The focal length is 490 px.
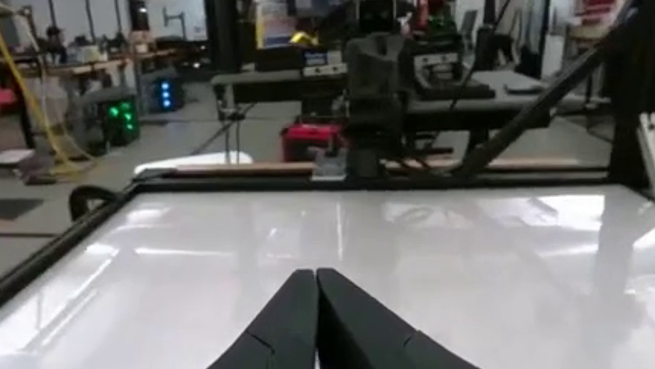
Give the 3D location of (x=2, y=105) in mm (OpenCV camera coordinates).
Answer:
(-2946, -719, 4195)

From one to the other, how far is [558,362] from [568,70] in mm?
467

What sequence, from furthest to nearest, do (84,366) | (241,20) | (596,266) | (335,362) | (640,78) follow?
(241,20) > (640,78) > (596,266) > (84,366) > (335,362)

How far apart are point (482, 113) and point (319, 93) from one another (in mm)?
578

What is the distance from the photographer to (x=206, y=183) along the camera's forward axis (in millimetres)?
770

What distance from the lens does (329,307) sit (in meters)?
0.09

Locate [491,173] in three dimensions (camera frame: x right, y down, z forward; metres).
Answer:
(0.243, -0.016, 0.773)

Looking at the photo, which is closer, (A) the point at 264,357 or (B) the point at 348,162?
(A) the point at 264,357

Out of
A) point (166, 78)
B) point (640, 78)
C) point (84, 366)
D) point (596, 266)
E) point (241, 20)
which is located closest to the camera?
point (84, 366)

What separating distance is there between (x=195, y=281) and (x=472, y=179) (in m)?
0.44

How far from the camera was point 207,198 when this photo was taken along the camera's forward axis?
733 mm

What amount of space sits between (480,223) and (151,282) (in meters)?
0.39

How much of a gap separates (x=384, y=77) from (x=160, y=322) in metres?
0.33

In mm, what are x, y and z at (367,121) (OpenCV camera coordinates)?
(55, -90, 727)

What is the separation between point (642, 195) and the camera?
704 millimetres

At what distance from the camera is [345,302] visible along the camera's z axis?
0.09m

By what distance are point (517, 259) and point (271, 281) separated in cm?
25.4

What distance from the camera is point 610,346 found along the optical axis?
0.39 metres

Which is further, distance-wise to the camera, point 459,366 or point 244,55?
point 244,55

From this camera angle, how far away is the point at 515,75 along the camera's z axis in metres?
1.43

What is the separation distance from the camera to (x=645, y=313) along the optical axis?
16.93 inches

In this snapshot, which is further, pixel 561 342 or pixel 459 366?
pixel 561 342

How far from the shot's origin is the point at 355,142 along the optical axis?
2.481 ft
